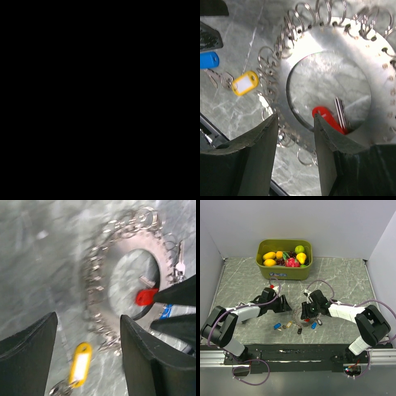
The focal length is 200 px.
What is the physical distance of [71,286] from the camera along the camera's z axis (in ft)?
0.617

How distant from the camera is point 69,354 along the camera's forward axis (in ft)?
0.675

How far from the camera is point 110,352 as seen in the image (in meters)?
0.245

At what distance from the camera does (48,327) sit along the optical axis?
127 millimetres

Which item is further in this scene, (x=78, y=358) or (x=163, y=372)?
(x=78, y=358)

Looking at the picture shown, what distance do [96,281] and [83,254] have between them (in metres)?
0.031

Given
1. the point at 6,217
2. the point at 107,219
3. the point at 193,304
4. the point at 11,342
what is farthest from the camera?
the point at 193,304

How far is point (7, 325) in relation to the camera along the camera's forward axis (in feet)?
0.522

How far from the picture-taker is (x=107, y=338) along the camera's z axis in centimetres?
23.6

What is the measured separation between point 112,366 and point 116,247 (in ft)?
0.470

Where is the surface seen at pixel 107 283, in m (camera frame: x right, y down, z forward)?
(0.010, -0.015, 0.216)

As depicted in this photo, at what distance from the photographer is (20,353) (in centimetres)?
8.2

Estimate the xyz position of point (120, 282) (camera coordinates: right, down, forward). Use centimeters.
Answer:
(2.5, -1.8, 22.8)

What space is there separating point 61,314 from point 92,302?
0.114 feet

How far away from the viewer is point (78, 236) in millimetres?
181

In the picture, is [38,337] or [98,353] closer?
[38,337]

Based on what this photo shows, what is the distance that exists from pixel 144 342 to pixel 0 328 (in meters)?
0.116

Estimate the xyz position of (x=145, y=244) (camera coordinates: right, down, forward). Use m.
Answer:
(0.056, -0.063, 0.238)

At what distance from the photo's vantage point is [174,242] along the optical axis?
0.913ft

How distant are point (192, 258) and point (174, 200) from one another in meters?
0.102

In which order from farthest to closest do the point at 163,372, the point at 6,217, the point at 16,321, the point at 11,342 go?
the point at 16,321
the point at 6,217
the point at 11,342
the point at 163,372

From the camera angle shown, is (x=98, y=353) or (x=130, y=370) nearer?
(x=130, y=370)

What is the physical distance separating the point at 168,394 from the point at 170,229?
0.821 feet
